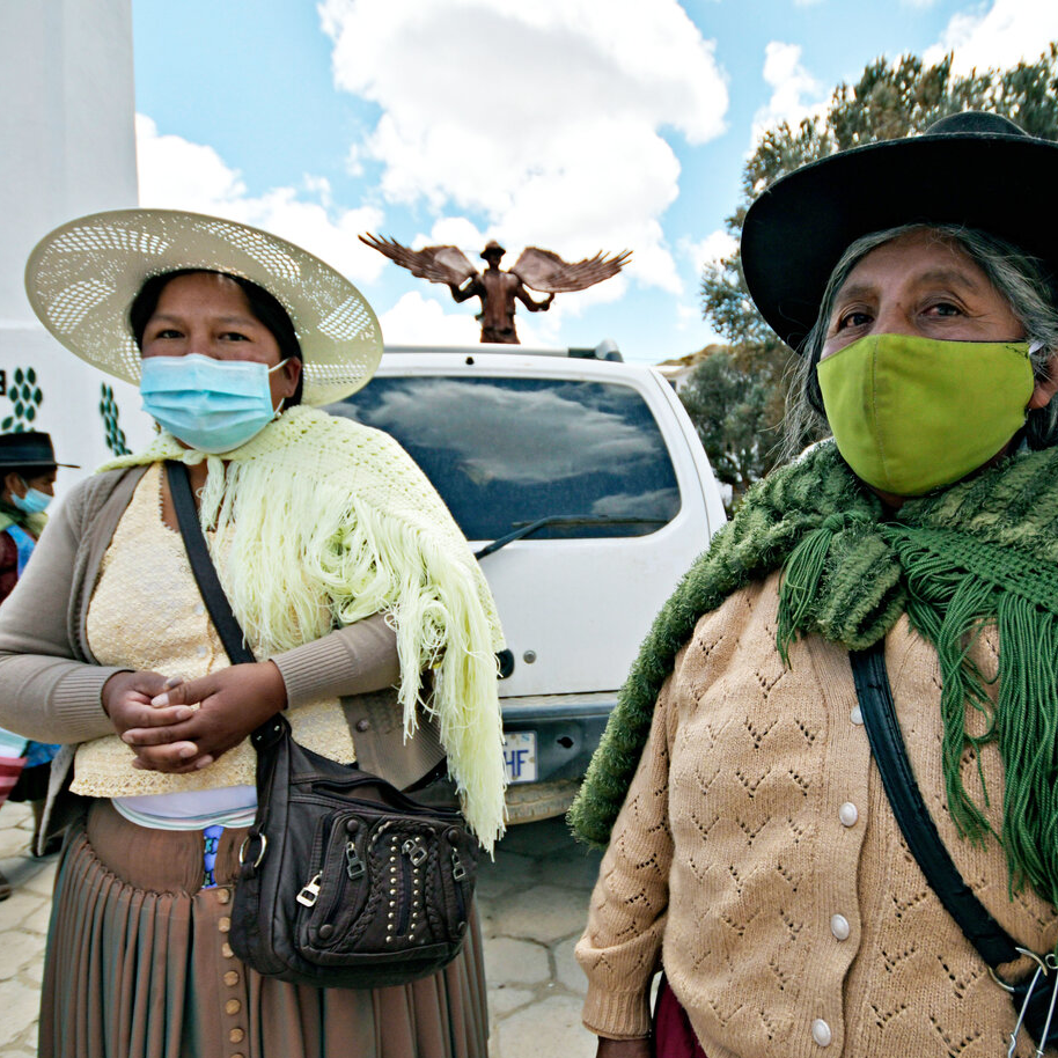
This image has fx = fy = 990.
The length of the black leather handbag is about 0.66 metres.
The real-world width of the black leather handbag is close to 0.27 metres.
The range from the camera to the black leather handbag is 1.15 metres.
